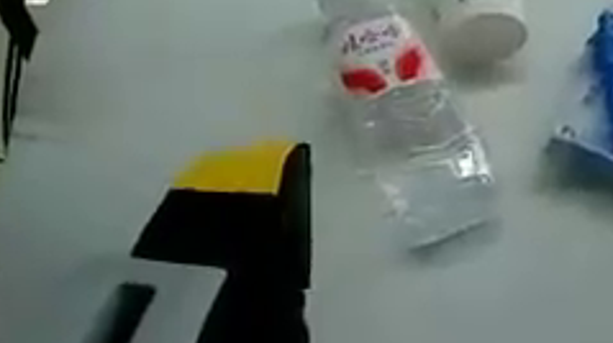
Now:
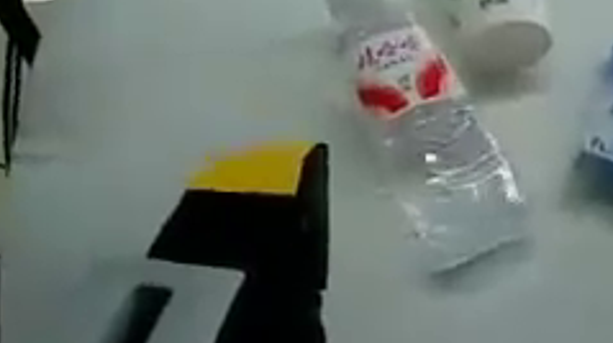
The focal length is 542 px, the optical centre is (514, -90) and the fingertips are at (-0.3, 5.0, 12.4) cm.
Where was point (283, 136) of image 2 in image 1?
[267, 133]
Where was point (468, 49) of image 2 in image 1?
[447, 41]
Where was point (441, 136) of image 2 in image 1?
[418, 116]
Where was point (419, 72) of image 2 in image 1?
[398, 57]
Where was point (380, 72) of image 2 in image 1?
[362, 57]
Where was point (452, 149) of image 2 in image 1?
[428, 129]
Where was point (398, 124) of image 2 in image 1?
[378, 105]
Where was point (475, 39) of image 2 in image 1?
[454, 31]
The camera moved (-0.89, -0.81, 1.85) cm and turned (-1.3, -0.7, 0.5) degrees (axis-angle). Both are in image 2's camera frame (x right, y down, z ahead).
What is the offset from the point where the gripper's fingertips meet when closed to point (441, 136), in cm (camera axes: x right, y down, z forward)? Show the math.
In image 1: (418, 116)
Lens distortion: large, but it mostly cancels out here
With the camera's turn undone = (418, 116) rotated by (1.3, 0.7, -0.5) degrees = (427, 102)
Parallax in y = 102 - 136 = -34 px
Pixels from centre = 102 - (-90) = 192 px
Depth = (focal length * move down - pixels from centre * move ahead) / parallax = (542 * (-0.81) - 192 * 1.85) / (-34) = (-439.02 - 355.2) / (-34) = -794.22 / (-34) = 23.4 cm
Right of the camera ≈ -3.4 cm
Down from the camera ≈ 10.5 cm
Offset = (right, down, depth) - fingertips = (-3.4, 10.5, 23.4) - (-0.3, 5.0, 12.4) = (-3.1, 5.5, 11.0) cm
Would closing now pinch that exact spot? no
